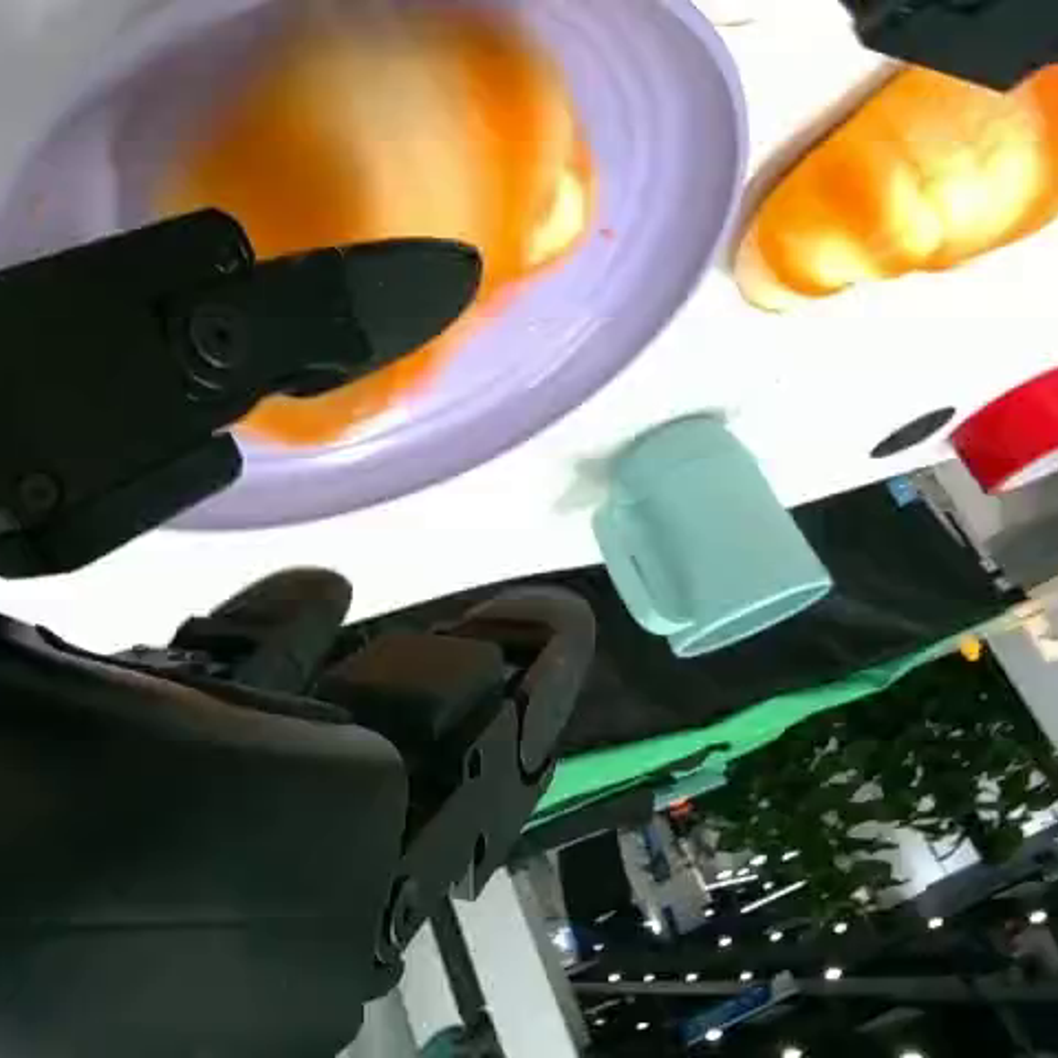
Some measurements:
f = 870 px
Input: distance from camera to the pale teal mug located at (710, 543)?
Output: 15 inches
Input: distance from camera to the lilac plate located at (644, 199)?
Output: 9 inches
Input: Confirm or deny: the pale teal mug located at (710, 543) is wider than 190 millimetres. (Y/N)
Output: N
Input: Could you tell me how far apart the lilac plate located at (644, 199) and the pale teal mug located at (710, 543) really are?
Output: 7 inches
